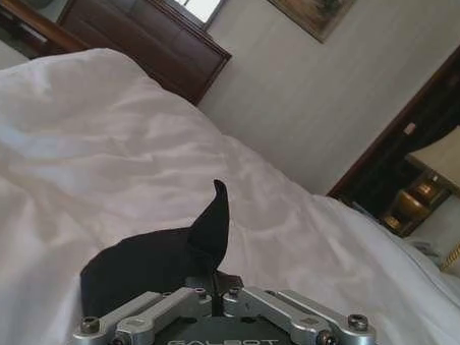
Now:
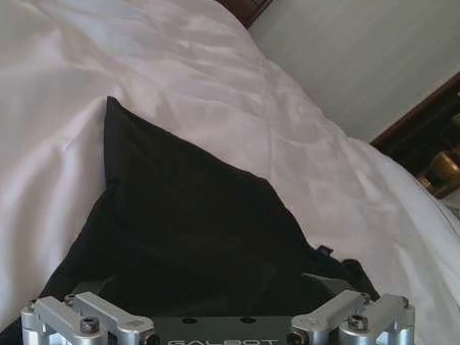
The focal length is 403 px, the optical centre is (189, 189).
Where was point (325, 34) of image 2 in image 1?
[273, 93]
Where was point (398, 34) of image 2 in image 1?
[339, 85]
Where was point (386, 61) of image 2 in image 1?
[333, 110]
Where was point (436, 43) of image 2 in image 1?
[374, 88]
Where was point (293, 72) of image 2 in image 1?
[250, 131]
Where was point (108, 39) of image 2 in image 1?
[77, 182]
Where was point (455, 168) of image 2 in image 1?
[417, 204]
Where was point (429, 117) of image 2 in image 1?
[383, 155]
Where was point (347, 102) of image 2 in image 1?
[305, 151]
